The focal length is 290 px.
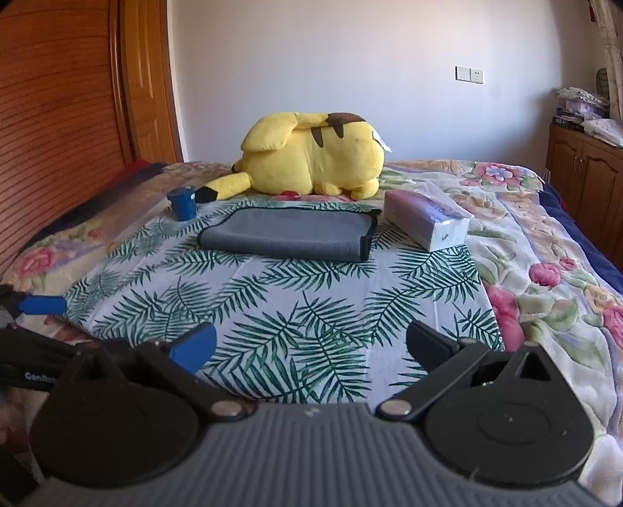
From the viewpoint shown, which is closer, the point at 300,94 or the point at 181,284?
the point at 181,284

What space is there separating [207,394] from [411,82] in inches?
67.05

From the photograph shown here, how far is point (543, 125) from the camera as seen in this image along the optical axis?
1.178m

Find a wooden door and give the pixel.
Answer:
[58, 116]

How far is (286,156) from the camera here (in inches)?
26.93

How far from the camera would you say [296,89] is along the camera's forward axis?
4.905 ft

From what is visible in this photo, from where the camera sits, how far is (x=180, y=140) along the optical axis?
1768 millimetres

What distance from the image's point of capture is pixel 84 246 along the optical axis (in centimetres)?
51.7

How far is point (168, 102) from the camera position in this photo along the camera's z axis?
1.578 m

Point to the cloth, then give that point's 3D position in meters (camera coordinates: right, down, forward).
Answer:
(295, 312), at (-0.020, 0.067, 0.339)

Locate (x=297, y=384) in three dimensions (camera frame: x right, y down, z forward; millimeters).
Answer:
(-14, 118, 245)

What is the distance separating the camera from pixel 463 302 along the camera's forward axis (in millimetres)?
332

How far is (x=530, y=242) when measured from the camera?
18.89 inches

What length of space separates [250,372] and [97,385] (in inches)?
8.47

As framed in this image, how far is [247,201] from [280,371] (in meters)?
0.485

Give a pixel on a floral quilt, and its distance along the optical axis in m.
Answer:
[545,254], 0.443 m

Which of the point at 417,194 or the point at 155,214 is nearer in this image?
the point at 417,194

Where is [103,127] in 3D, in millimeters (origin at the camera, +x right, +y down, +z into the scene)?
(-716, -437, 721)

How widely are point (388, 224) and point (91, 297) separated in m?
0.544

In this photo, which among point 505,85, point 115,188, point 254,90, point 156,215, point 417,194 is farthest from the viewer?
point 254,90
